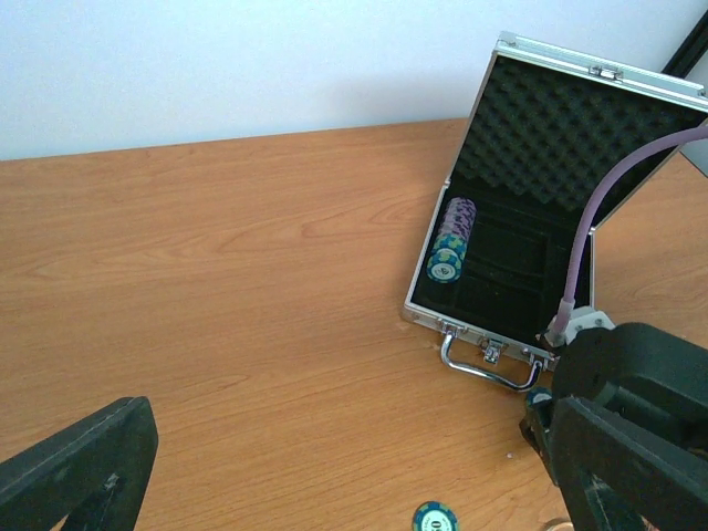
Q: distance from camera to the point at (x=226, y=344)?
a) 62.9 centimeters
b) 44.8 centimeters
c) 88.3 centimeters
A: b
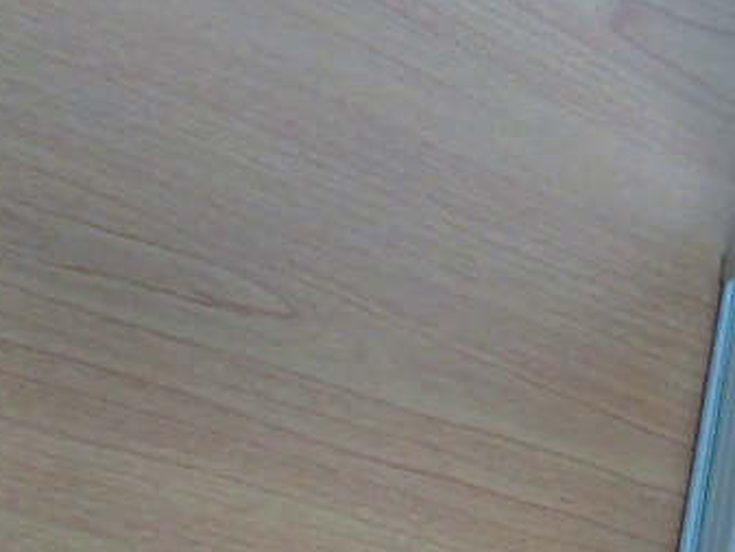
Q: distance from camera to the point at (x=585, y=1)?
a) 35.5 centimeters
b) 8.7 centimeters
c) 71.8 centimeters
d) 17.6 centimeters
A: a
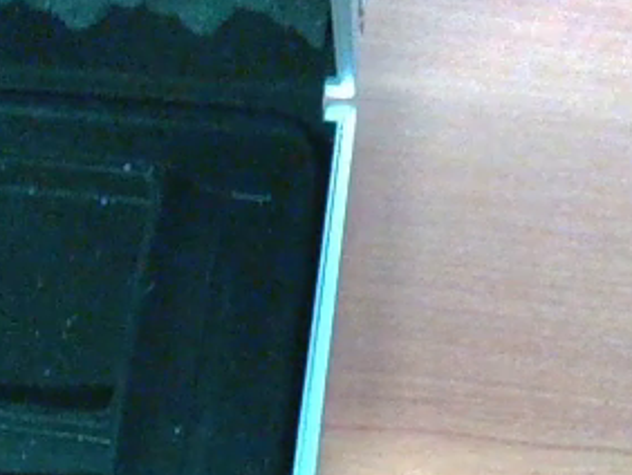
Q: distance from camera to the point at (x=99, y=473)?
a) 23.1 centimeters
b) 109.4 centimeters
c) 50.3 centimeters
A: a
